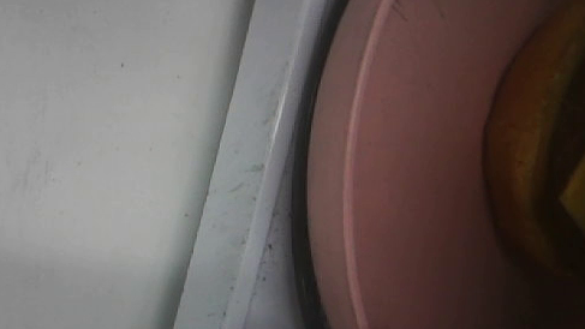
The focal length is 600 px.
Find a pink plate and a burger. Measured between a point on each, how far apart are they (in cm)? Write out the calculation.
Pink plate: at (416, 275), depth ≈ 21.4 cm
Burger: at (556, 148), depth ≈ 19.9 cm
Difference in the image plane ≈ 5.9 cm
Depth difference = 21.4 - 19.9 = 1.5 cm
Straight-line distance = sqrt(difference in the image plane^2 + depth difference^2) = sqrt(5.9^2 + 1.5^2) = 6.1 cm
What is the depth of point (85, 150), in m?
0.200
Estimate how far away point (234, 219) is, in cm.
18.8
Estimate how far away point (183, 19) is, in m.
0.211
